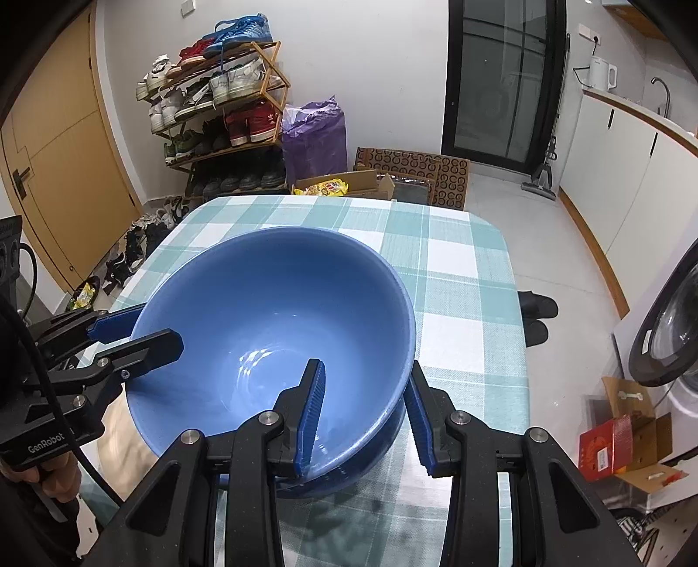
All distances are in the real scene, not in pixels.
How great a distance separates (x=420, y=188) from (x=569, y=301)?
795 mm

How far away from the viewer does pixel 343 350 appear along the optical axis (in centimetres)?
18.4

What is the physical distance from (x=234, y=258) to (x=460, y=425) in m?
0.185

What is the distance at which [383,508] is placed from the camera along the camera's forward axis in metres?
0.191

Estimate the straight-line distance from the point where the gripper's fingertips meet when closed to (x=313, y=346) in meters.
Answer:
0.077

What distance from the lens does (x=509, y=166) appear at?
1486mm

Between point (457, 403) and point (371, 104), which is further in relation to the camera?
point (371, 104)

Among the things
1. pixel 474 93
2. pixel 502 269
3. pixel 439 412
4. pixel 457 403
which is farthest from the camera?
pixel 474 93

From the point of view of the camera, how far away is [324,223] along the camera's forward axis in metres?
0.462

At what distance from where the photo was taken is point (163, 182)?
1.407m

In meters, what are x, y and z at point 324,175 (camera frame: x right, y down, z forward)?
(-0.146, -0.489, 0.949)

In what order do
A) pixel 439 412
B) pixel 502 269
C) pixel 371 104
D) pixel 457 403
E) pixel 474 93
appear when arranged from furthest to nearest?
pixel 474 93
pixel 371 104
pixel 502 269
pixel 457 403
pixel 439 412

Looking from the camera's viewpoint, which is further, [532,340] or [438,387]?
[532,340]

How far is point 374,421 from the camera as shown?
9.8 cm

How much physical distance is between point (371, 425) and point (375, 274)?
0.300 ft

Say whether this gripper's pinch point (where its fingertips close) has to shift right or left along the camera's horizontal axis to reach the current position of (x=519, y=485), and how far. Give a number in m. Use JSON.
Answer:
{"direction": "right", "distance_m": 0.048}

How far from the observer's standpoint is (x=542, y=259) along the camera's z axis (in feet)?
3.420

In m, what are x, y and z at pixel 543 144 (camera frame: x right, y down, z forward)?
(1.197, -1.040, 1.228)

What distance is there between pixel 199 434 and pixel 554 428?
0.883m

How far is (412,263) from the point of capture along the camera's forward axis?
0.388 metres

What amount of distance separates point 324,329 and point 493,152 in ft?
6.176

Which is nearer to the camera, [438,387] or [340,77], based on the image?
[438,387]

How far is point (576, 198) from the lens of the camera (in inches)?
47.22

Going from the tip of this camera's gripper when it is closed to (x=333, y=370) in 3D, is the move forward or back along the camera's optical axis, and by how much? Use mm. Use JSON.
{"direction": "forward", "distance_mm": 53}

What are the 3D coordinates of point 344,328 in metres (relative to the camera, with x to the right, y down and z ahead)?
(-0.012, 0.019, 0.187)

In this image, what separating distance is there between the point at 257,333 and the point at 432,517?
229 millimetres

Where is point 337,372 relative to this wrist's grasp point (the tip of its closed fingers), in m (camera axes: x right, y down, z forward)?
(-0.018, 0.012, 0.050)
